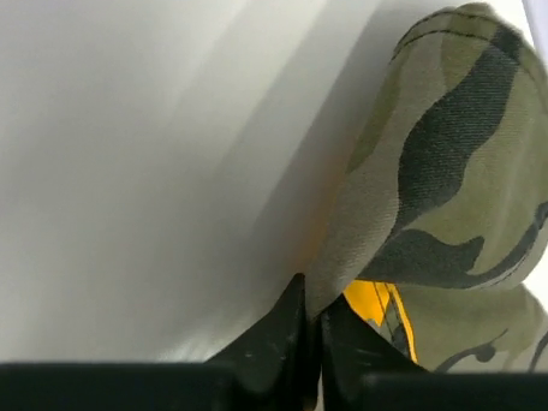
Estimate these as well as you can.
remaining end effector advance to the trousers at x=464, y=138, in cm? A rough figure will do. 2cm
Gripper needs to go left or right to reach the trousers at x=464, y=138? right
